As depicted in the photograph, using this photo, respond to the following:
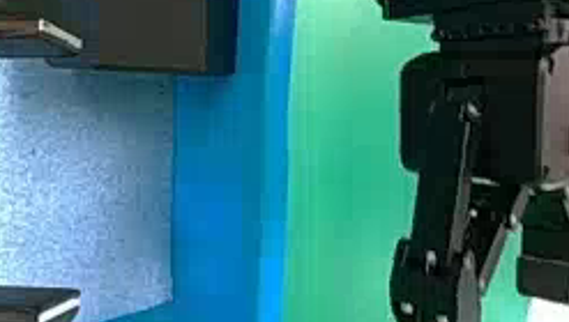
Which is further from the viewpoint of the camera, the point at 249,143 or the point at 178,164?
the point at 178,164

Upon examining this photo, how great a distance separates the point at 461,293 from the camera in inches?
6.27

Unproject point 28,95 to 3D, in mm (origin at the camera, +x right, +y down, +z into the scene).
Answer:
(-143, -37, 280)

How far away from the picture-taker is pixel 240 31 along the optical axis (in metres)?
0.286

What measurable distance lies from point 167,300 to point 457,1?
0.283m

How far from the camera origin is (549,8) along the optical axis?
6.37 inches

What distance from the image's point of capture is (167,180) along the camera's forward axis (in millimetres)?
347

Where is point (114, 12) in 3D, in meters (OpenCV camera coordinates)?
(-0.080, -0.070, 0.235)

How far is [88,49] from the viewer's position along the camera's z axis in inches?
9.26

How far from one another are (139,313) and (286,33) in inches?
8.46

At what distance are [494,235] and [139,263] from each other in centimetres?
24.0

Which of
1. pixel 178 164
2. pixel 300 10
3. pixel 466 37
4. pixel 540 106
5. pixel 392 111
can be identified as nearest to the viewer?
pixel 540 106

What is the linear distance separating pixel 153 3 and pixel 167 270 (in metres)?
0.195

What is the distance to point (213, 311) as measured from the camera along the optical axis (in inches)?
13.07

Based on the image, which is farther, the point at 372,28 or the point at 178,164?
the point at 372,28

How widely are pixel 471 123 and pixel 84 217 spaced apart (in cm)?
24.2

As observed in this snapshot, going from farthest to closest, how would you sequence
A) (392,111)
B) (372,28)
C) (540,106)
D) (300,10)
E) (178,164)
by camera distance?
(392,111)
(372,28)
(300,10)
(178,164)
(540,106)

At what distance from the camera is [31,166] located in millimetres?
286

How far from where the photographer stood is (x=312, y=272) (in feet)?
1.565

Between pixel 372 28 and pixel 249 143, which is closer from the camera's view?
pixel 249 143

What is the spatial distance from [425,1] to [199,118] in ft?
0.574

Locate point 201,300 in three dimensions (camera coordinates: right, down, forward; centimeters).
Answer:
(-5.7, 9.5, 33.9)

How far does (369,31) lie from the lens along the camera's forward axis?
47.6cm
